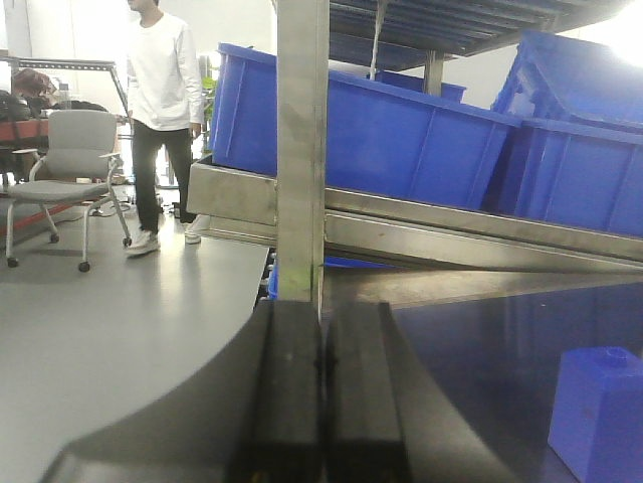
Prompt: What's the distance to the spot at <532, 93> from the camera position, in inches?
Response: 32.1

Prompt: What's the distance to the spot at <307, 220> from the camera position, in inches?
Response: 24.5

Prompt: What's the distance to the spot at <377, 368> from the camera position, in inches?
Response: 3.4

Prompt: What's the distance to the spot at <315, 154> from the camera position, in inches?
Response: 23.8

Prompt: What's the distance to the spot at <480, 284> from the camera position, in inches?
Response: 24.9

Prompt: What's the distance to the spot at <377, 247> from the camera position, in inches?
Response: 25.9

